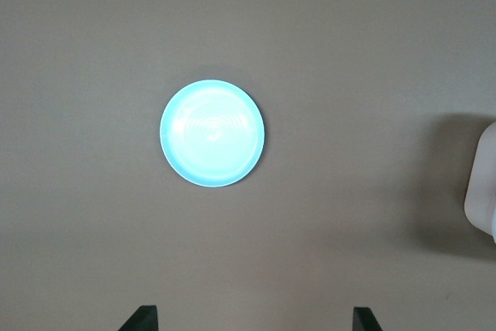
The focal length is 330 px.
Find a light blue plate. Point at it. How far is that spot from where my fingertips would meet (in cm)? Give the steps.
Where the fingertips would meet: at (255, 325), depth: about 16.4 cm
Light blue plate: at (211, 128), depth: about 59.0 cm
Forward = object depth - fingertip depth = 59.0 - 16.4 = 42.6 cm
Right of the fingertips: about -10.5 cm
Down from the fingertips: about -19.0 cm
Distance = sqrt(forward^2 + right^2 + down^2) = sqrt(42.6^2 + (-10.5)^2 + (-19.0)^2) = 47.8 cm
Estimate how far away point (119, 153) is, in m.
0.608
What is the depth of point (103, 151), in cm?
60.9
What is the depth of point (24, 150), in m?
0.613
